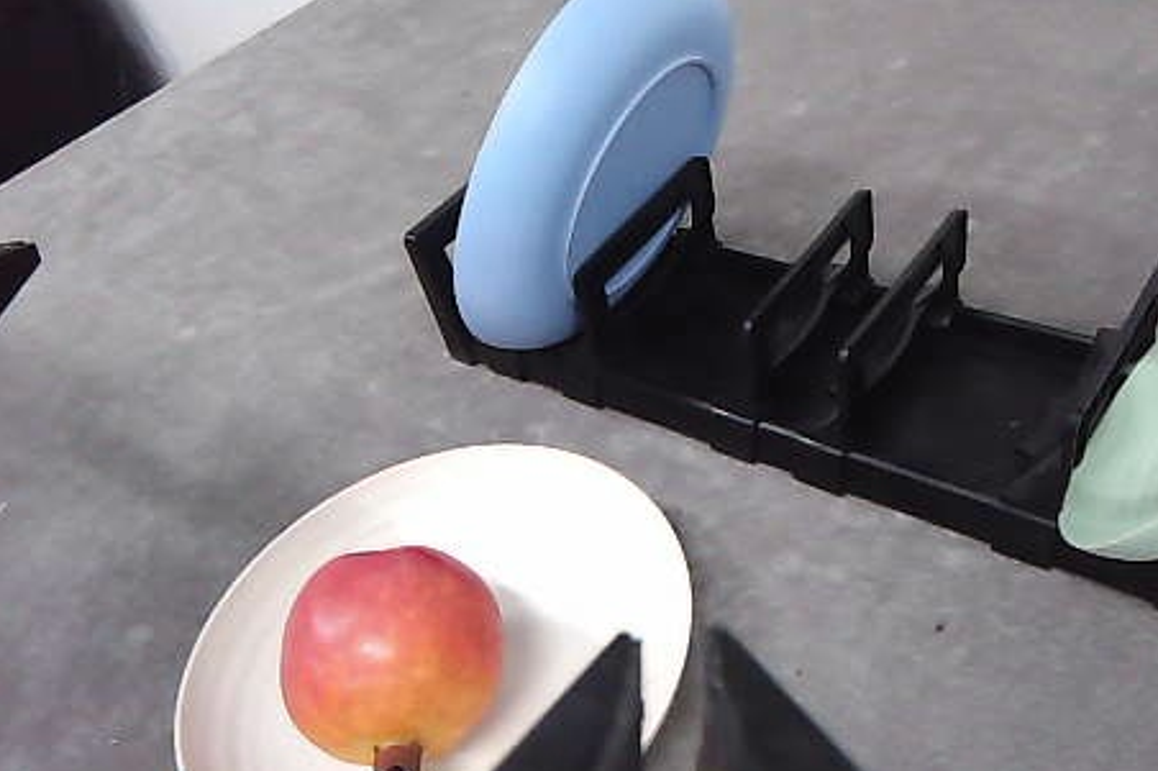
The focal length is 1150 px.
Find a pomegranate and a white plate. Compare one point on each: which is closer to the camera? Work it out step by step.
Pomegranate: pixel (393, 651), depth ≈ 39.7 cm
White plate: pixel (572, 554), depth ≈ 48.3 cm
Compare the depths: 39.7 < 48.3
Closer: pomegranate
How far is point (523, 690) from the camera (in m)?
0.446
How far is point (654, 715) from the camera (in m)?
0.410
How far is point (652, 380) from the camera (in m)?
0.537
